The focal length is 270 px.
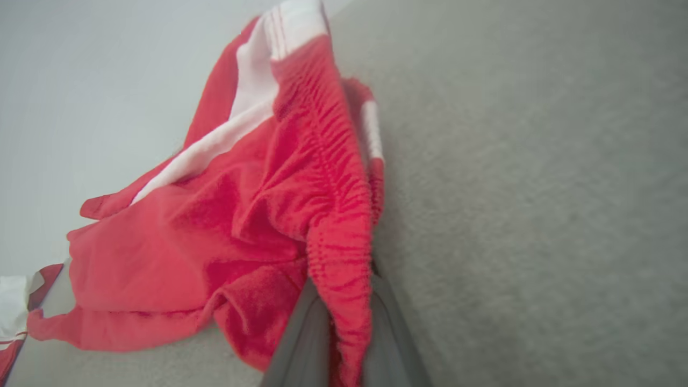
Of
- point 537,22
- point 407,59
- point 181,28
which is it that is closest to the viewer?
point 537,22

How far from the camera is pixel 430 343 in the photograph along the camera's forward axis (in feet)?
0.246

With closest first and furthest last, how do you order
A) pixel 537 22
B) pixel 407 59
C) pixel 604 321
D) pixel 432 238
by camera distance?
pixel 604 321
pixel 432 238
pixel 537 22
pixel 407 59

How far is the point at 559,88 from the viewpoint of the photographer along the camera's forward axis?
89 millimetres

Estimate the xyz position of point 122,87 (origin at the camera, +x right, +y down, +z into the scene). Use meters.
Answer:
(-0.390, -0.227, 0.453)

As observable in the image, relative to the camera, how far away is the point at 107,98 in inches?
18.08

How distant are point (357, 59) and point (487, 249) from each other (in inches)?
5.71

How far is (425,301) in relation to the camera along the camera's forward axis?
8.0 centimetres

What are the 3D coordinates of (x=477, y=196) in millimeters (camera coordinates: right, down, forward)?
(44, -6, 87)

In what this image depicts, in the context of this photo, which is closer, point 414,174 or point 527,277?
point 527,277

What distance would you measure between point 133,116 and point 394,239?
0.609 metres

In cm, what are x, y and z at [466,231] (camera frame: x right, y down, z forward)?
(3.9, 0.5, 8.4)

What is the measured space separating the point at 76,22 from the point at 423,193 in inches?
23.33

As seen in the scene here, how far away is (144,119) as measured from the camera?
49.9cm

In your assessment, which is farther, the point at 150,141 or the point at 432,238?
the point at 150,141

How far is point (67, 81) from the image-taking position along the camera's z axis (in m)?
0.426

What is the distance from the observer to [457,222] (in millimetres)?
86

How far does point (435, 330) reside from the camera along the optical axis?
0.076m

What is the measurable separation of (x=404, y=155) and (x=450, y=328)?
6.7 centimetres

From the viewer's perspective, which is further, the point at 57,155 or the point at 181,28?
the point at 57,155

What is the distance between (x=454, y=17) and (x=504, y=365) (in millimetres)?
163

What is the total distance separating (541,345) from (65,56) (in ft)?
2.198

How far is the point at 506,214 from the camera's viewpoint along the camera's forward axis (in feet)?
0.262
